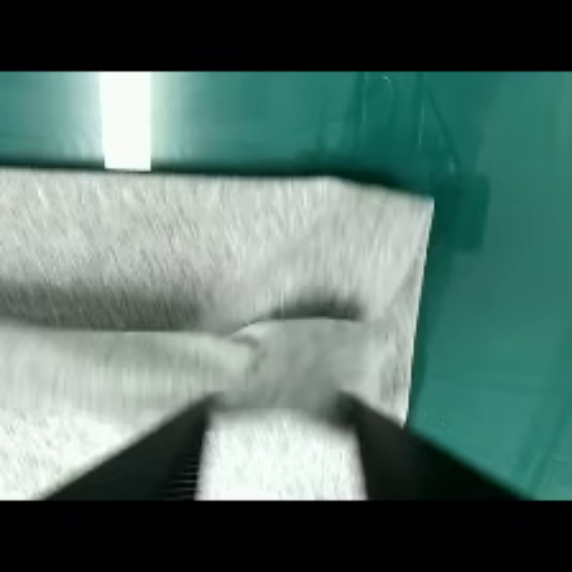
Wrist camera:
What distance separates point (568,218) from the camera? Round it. 0.20 m
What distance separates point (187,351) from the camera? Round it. 0.20 m
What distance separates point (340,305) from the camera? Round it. 0.20 m
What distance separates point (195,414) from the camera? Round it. 0.15 m
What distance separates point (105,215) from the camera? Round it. 0.20 m
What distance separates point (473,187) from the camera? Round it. 0.20 m
